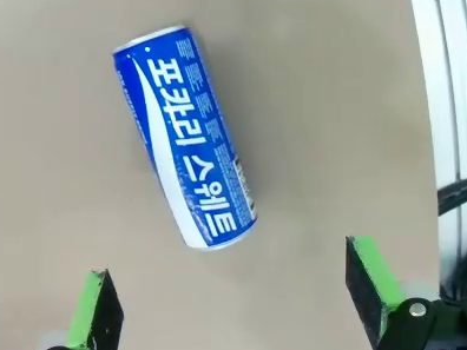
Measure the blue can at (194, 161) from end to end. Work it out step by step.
Physical span: about 13.3 cm
Edge pixels: (148, 34), (225, 245)
Span in pixels = sqrt((225 - 148)^2 + (245 - 34)^2) = 225 px
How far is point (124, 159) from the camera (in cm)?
30.4
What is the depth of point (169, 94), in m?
0.234
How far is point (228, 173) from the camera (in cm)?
25.1
